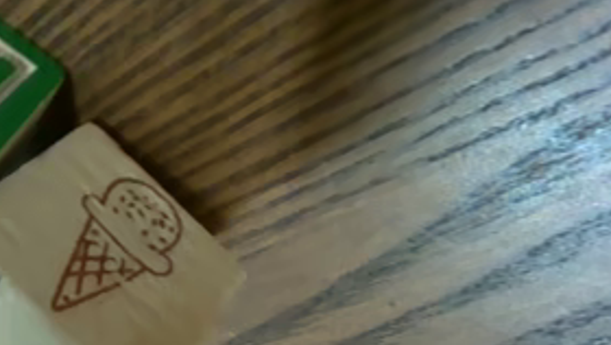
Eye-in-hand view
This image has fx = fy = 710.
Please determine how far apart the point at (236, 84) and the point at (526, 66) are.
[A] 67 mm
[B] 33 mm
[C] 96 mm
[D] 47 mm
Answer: B
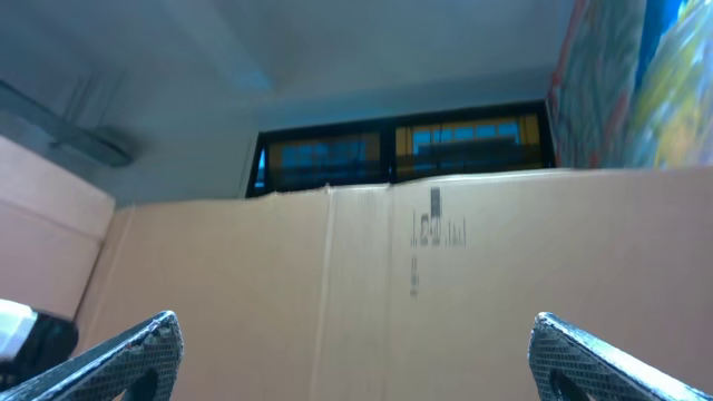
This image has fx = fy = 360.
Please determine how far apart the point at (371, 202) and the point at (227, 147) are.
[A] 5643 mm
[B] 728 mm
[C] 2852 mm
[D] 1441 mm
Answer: C
